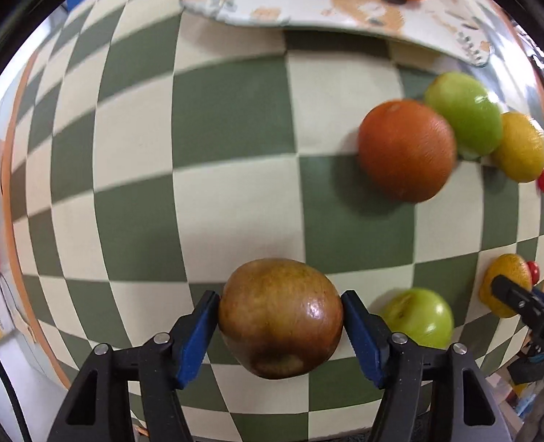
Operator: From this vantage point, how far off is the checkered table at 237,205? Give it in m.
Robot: 0.133m
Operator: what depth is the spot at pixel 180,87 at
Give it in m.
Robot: 0.124m
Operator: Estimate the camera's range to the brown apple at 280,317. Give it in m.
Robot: 0.079m
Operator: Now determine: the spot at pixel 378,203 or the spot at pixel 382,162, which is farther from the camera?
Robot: The spot at pixel 378,203
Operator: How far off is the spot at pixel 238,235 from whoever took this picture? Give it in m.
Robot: 0.135m
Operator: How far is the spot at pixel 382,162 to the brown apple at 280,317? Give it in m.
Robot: 0.078m
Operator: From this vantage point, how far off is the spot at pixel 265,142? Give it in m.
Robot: 0.127m
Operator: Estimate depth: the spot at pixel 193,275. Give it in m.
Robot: 0.140m
